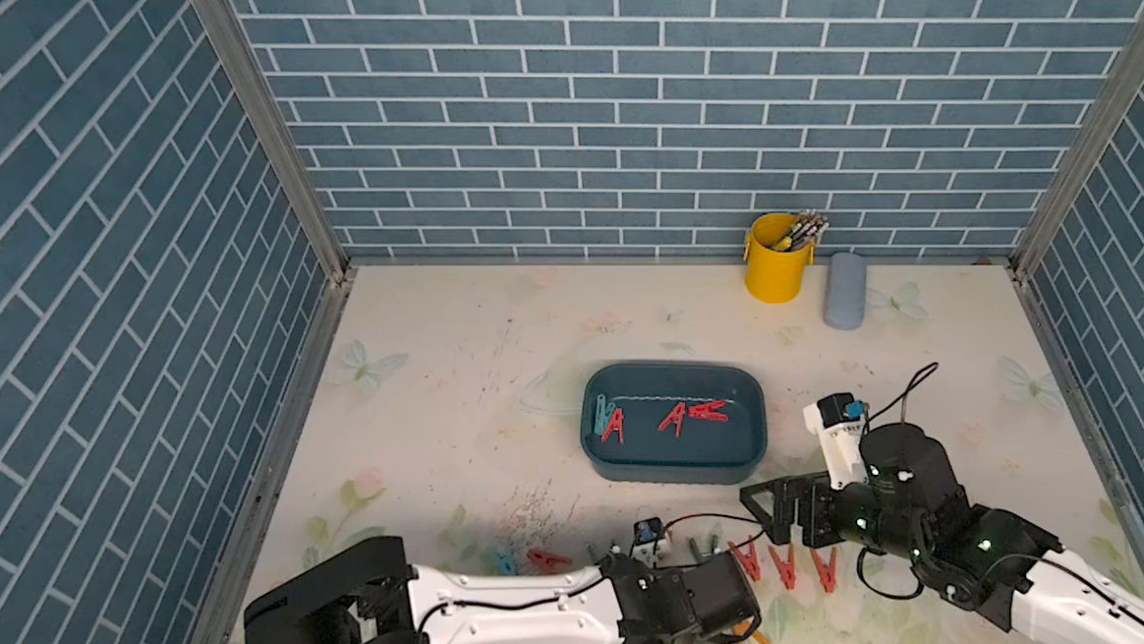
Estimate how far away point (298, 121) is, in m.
1.058
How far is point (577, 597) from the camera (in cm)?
54.8
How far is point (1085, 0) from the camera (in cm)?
92.1
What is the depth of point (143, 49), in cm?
80.8
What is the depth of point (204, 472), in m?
0.913
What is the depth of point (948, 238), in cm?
124.3
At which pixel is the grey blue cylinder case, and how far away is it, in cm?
(846, 274), 119.1 cm
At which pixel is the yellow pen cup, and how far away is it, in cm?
(774, 277), 116.6 cm
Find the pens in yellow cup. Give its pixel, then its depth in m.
(809, 228), 1.047 m
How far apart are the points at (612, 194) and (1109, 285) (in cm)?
75.3
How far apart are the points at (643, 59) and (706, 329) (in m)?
0.409
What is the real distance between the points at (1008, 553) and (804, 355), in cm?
56.3
